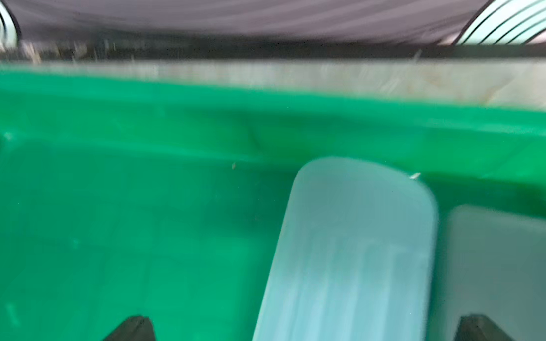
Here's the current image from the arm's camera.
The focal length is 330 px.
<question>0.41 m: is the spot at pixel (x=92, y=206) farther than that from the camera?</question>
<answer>no</answer>
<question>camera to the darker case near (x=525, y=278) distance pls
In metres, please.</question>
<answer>Looks like 0.152 m.</answer>
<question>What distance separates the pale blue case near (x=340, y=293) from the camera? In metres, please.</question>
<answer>I'd say 0.170 m.</answer>
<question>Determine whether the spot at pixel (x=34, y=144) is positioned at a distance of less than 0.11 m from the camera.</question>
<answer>no</answer>
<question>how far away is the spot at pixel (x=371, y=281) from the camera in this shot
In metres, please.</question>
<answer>0.169 m or so.</answer>
